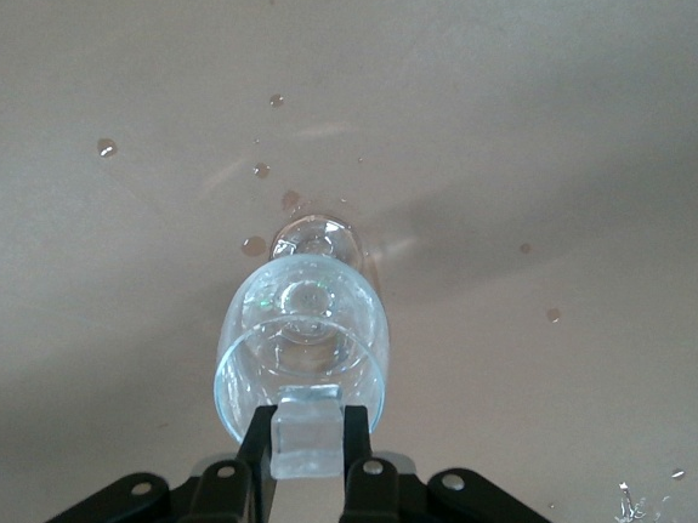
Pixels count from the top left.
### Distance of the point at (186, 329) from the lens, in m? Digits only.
0.377

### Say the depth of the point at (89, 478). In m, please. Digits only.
0.413

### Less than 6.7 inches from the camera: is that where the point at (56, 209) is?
No

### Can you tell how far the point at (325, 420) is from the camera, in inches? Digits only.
5.6

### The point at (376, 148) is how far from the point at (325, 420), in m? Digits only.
0.242

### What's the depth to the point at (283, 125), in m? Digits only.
0.338

